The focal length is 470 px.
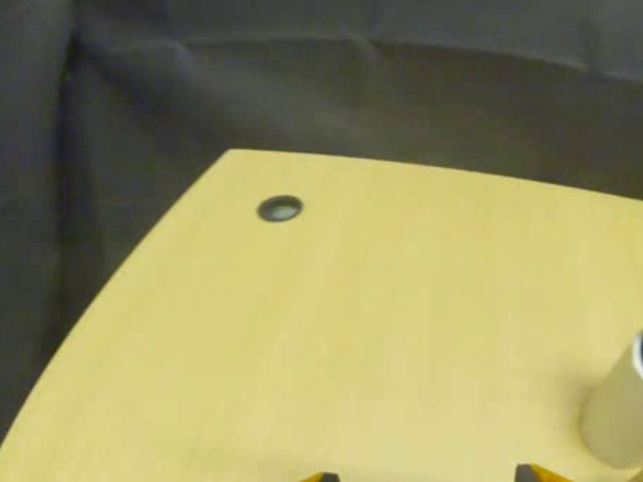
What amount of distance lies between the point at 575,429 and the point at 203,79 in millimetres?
769

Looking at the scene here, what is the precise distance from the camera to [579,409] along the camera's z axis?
0.971 ft

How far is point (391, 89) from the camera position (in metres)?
0.62

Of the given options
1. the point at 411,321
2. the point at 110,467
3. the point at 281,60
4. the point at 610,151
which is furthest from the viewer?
the point at 281,60

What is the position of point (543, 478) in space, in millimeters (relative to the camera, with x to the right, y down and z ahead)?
(67, 87, 113)

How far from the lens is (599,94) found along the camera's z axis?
1.659ft

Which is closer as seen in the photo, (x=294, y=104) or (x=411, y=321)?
(x=411, y=321)

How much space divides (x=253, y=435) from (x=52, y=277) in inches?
28.54

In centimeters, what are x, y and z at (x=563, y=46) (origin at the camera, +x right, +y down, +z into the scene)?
(30.1, -30.7, 48.9)

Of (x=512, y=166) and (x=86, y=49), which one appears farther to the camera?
(x=86, y=49)

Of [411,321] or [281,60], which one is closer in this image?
[411,321]

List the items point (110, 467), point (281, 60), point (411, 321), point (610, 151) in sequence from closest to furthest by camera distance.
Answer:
point (110, 467), point (411, 321), point (610, 151), point (281, 60)

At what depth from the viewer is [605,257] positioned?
45.6 cm

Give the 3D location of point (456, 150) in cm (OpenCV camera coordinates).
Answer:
(19.7, -15.7, 64.4)

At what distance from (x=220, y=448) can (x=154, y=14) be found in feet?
2.49

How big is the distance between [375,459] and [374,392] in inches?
2.58

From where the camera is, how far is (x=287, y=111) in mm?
708

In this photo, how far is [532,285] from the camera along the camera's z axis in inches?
16.74

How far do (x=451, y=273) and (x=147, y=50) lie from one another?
690mm

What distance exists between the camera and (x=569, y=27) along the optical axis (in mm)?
471

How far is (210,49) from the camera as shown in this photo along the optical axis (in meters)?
0.68

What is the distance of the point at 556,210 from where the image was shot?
1.788 feet

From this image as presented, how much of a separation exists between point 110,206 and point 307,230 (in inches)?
25.80
